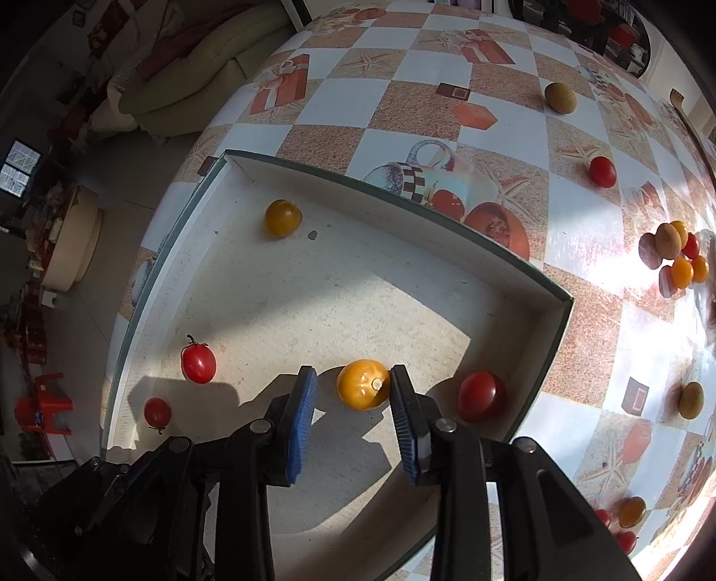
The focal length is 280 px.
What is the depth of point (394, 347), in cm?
13.2
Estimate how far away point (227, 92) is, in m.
0.652
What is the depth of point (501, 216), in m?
0.132
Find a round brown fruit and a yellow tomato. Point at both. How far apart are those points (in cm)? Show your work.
Round brown fruit: at (282, 218), depth ≈ 14.4 cm
Yellow tomato: at (364, 380), depth ≈ 10.9 cm
Difference in the image plane ≈ 9.0 cm
Depth difference = 14.4 - 10.9 = 3.5 cm
Straight-line distance = √(difference in the image plane² + depth difference²) = √(9.0² + 3.5²) = 9.7 cm
